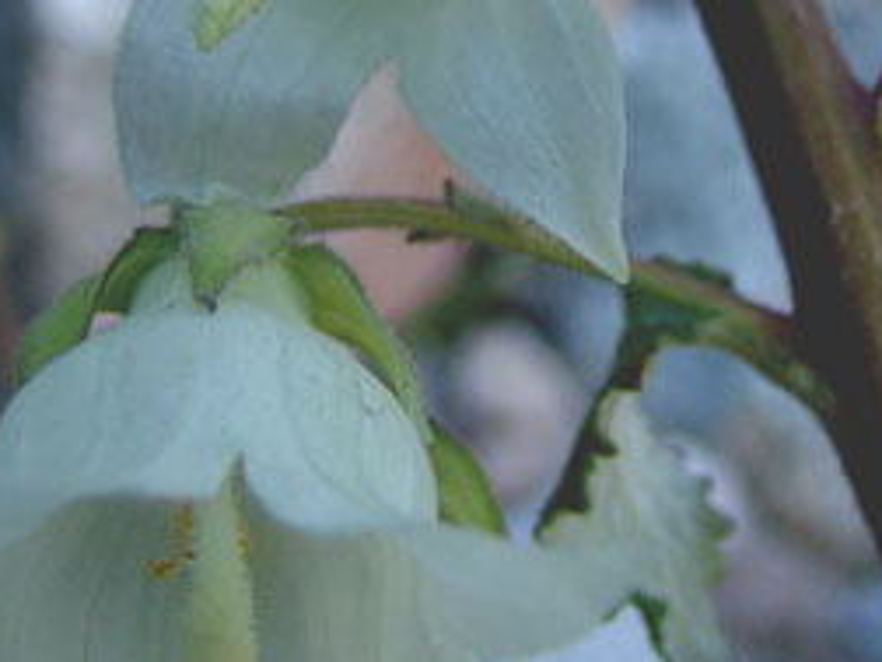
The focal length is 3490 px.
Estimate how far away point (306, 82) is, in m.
0.156
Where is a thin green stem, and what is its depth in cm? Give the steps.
Pixel: (551, 250)
Edge pixels: (292, 201), (831, 390)
Size in pixels = √((831 − 292)² + (390 − 201)²) = 571 px
True size ≈ 2.6 cm
Distance from the camera = focal length × true size ÷ size in pixels = 3490 × 2.6 ÷ 571 = 15.9 cm
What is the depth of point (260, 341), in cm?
14.9
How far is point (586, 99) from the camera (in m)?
0.149
